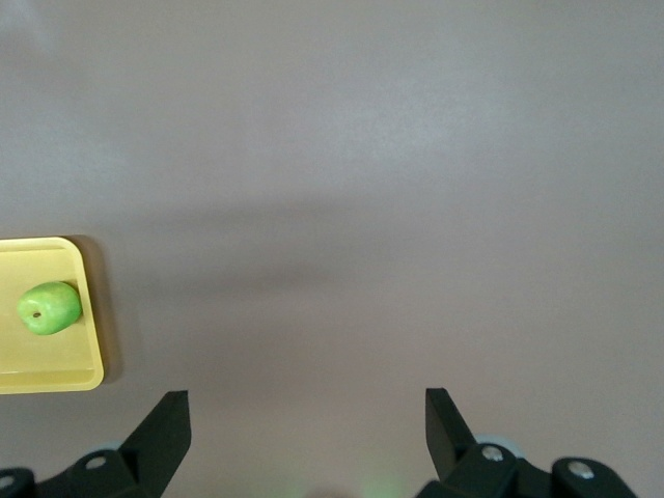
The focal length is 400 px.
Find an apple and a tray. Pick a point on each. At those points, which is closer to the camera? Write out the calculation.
Apple: at (49, 308), depth ≈ 59.7 cm
Tray: at (62, 374), depth ≈ 68.9 cm
Comparison: 59.7 < 68.9
Answer: apple
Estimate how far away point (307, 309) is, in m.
0.663
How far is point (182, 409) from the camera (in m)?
0.143
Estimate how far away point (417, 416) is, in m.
0.703
